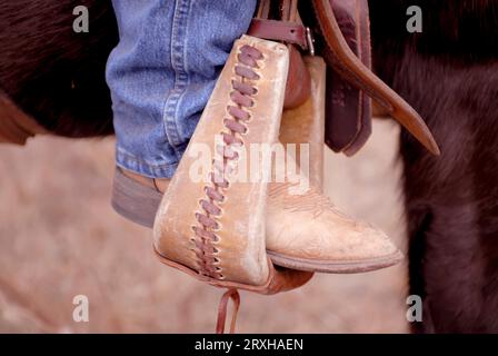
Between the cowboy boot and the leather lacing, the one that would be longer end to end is the cowboy boot.
